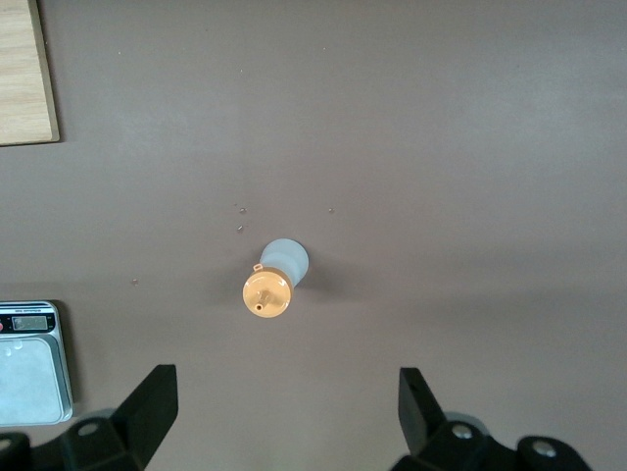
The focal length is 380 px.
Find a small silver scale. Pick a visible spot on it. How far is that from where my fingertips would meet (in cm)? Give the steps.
Where the fingertips would meet: at (290, 375), depth ≈ 16.4 cm
Small silver scale: at (35, 394), depth ≈ 59.0 cm
Forward = object depth - fingertip depth = 59.0 - 16.4 = 42.6 cm
Right of the fingertips ≈ -42.9 cm
Down from the fingertips ≈ 18.8 cm
Total distance = √(forward² + right² + down²) = √(42.6² + (-42.9)² + 18.8²) = 63.3 cm
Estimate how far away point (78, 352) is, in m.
0.615
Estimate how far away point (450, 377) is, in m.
0.586
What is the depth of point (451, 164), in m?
0.532
